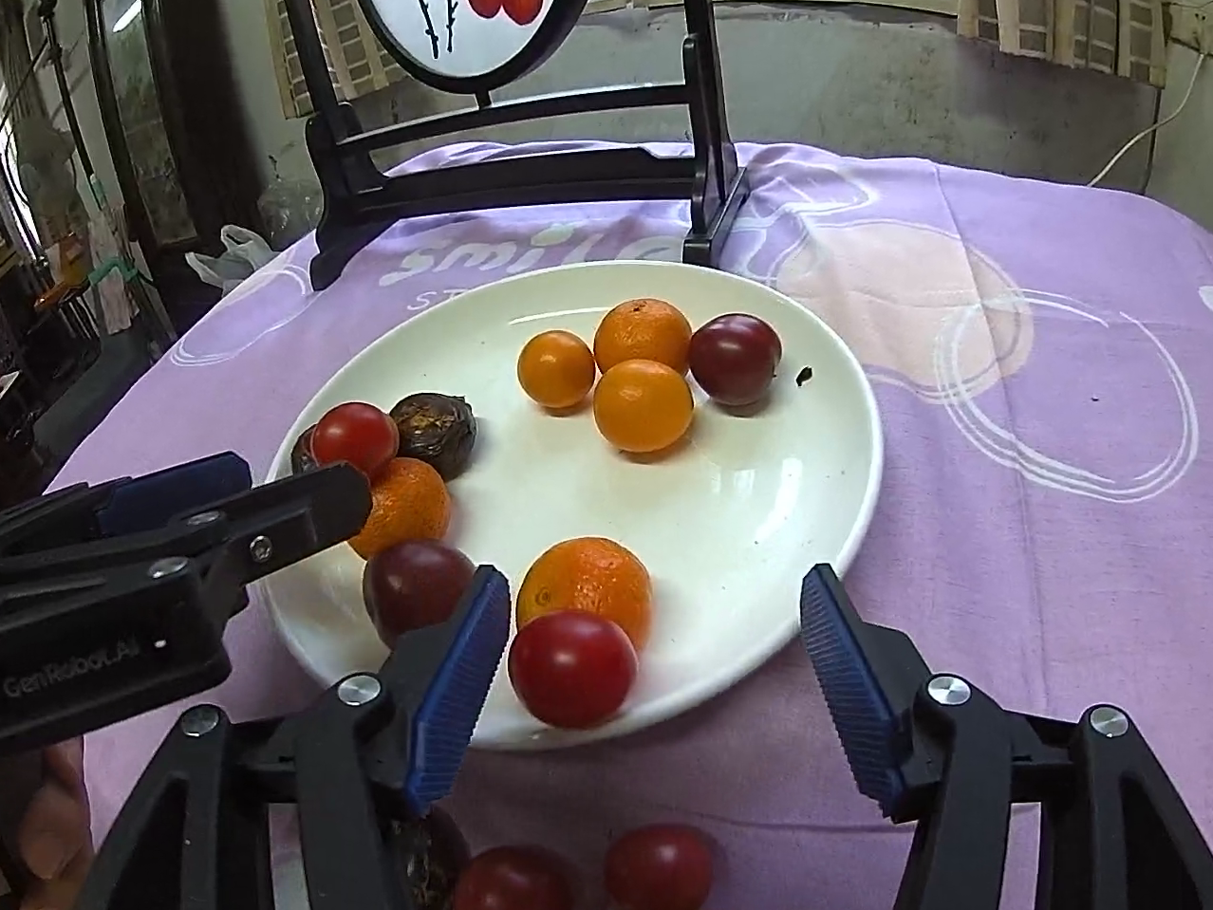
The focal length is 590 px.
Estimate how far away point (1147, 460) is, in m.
0.190
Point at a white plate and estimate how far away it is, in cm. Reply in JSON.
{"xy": [773, 493], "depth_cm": 21.6}
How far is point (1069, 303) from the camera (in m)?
0.270
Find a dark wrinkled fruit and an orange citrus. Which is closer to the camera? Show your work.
Dark wrinkled fruit: at (435, 425), depth: about 23.3 cm
Orange citrus: at (593, 575), depth: about 15.8 cm
Comparison: 15.8 < 23.3
Answer: orange citrus
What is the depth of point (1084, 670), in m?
0.144
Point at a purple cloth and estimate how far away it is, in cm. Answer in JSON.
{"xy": [1130, 507], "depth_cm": 17.9}
